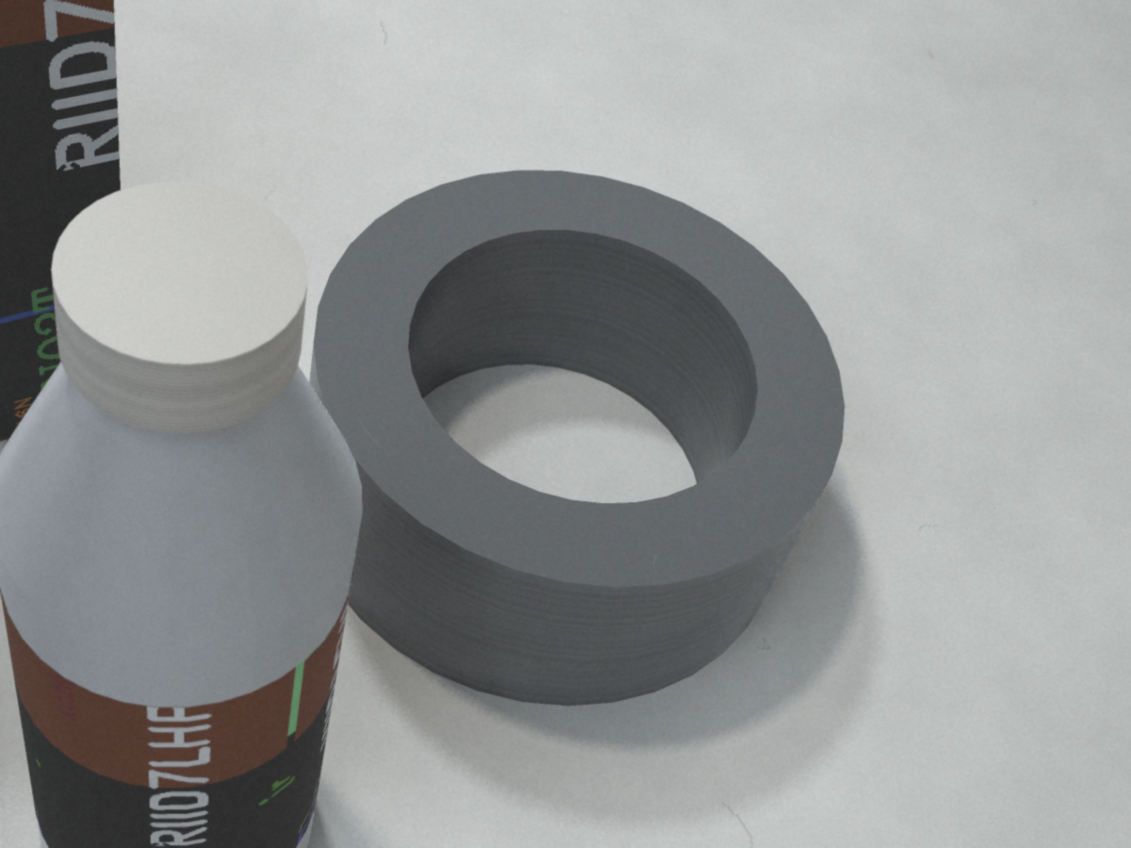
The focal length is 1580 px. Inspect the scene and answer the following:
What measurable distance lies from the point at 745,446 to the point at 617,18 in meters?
0.209

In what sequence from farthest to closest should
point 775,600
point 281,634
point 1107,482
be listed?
point 1107,482, point 775,600, point 281,634

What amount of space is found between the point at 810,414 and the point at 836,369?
16 mm

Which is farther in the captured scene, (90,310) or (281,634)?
(281,634)

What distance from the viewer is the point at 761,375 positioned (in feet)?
1.131

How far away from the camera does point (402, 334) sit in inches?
13.09

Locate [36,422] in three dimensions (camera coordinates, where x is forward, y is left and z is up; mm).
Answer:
(209, 70, 0)

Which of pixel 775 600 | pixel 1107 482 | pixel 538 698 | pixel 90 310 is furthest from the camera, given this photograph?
pixel 1107 482

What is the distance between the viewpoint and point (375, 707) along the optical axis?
33.2cm

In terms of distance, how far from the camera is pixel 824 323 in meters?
0.427

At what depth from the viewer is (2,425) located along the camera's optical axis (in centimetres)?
34.9

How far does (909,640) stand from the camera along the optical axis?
0.368 meters

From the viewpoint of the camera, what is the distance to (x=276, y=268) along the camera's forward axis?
194mm

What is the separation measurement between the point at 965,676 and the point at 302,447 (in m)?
0.208

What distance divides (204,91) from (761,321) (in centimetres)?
17.9

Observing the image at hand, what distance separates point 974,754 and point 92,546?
220mm

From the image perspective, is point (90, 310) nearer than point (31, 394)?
Yes

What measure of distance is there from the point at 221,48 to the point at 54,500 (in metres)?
0.272

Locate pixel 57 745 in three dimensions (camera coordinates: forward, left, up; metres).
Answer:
(0.242, 0.078, -0.049)

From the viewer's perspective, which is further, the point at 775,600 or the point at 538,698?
the point at 775,600

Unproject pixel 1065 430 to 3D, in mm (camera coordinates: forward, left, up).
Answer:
(420, -132, -2)

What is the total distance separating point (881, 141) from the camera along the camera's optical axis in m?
0.480

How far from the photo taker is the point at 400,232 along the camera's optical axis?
13.81 inches
